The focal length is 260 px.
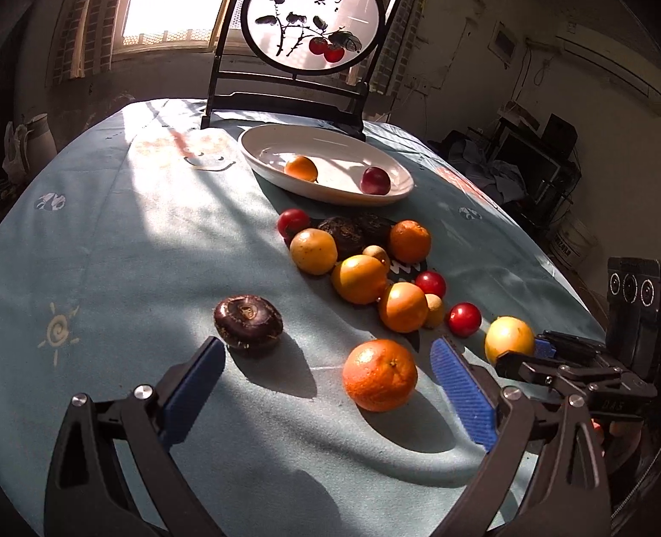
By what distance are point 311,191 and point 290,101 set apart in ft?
1.224

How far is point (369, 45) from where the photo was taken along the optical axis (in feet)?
1.335

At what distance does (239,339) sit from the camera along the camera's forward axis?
0.439 feet

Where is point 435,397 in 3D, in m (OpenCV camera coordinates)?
(0.074, 0.091, 0.159)

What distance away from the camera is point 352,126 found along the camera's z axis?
56.7 centimetres

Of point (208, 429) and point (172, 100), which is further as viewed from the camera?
point (172, 100)

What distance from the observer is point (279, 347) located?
15.8 centimetres

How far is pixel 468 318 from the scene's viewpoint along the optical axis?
0.197m

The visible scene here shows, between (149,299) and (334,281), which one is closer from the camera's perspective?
(149,299)

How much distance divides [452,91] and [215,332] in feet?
5.454

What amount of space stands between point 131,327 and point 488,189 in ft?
4.205

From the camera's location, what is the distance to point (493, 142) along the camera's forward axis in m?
1.322

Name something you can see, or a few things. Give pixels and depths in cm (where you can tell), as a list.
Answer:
- rough orange [379, 374]: 13.0 cm
- white oval dish [395, 194]
- red fruit [375, 180]: 30.8 cm
- dark brown fruit [247, 319]: 14.4 cm
- round painted panel [311, 31]

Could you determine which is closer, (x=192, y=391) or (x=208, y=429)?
(x=192, y=391)

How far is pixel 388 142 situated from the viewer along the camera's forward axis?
1.976ft

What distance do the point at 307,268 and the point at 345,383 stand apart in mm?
94

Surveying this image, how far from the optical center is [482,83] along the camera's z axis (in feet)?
3.647

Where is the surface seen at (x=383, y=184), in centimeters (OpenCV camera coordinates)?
(6.6, -10.4, 31.0)
